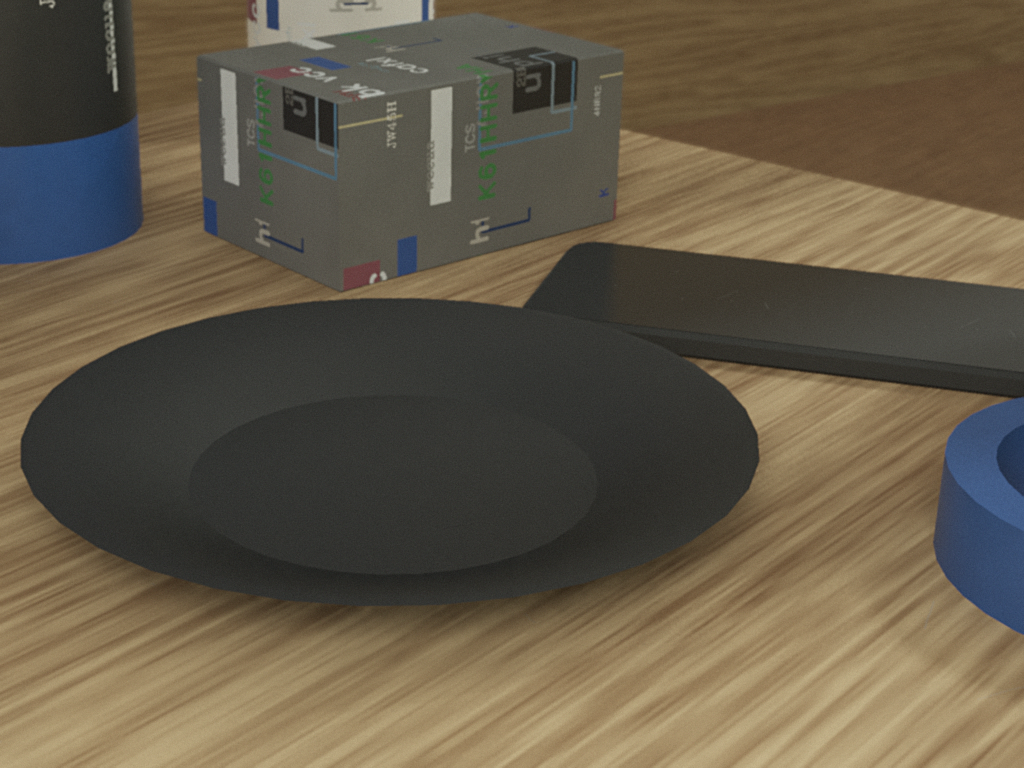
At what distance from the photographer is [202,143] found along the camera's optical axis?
2.055 feet

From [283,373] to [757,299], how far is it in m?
0.16

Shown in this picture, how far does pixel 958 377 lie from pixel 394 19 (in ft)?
1.07

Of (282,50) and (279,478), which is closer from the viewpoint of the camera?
(279,478)

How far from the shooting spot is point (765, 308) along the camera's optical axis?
0.56 metres

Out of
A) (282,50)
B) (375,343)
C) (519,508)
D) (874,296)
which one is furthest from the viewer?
(282,50)

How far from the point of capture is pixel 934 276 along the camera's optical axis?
0.62 meters

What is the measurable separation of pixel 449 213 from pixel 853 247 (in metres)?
0.15

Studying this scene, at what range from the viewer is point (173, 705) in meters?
0.36

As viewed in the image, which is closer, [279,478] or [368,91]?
[279,478]

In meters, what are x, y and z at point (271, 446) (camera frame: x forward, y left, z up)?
(0.468, 0.062, -0.016)

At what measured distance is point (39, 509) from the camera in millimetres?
441

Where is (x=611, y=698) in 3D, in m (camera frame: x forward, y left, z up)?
(0.371, -0.020, -0.064)

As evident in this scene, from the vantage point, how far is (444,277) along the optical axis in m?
0.60

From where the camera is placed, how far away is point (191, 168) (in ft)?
2.34

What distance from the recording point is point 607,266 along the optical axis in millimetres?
593

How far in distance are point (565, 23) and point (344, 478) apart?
3.73 metres
